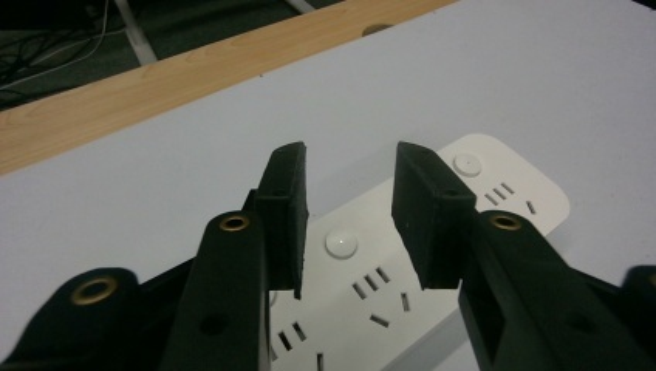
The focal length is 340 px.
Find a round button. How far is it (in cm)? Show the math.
Pixel: (341, 238)
Edge pixels: (325, 245), (356, 245)
Size in the image = 356 - 325 = 31 px
Actual size ≈ 1.4 cm
Distance from the camera = focal length × actual size / size in the image = 340 × 1.4 / 31 = 15.4 cm
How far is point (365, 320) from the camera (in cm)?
13.4
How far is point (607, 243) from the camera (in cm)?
19.2
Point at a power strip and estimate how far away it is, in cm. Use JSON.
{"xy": [365, 313], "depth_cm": 13.6}
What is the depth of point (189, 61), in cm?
31.7
